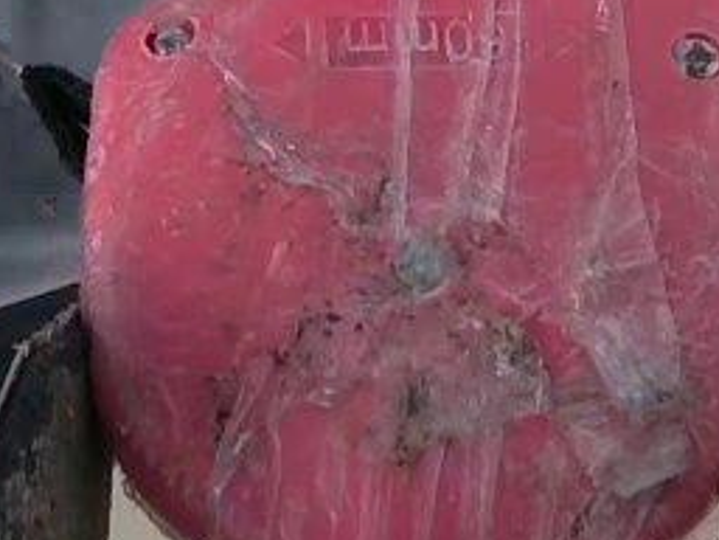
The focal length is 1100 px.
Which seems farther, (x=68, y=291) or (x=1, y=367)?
(x=68, y=291)

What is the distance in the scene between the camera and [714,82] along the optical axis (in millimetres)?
95

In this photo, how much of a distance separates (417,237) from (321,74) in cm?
1.6

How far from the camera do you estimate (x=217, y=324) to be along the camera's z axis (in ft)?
0.287

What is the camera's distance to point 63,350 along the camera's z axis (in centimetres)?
8.6

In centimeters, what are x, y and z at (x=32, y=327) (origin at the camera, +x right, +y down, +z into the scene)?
(-2.5, 0.4, 8.5)

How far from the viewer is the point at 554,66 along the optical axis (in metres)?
0.094

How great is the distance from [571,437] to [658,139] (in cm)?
2.6

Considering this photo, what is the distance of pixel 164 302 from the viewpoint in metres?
0.088

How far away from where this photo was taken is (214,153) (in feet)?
0.299

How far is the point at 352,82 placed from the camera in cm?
9.3

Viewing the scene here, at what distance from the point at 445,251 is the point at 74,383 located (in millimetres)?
31

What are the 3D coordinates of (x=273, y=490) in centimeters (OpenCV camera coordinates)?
(-0.7, 1.7, 8.5)

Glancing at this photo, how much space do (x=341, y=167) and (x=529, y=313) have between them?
0.019 meters

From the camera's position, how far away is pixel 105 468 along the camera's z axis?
9.5 cm

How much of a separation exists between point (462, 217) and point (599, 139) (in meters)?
0.014

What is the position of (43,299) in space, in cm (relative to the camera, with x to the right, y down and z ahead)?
(-2.8, 0.3, 9.6)

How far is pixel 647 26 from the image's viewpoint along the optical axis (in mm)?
96
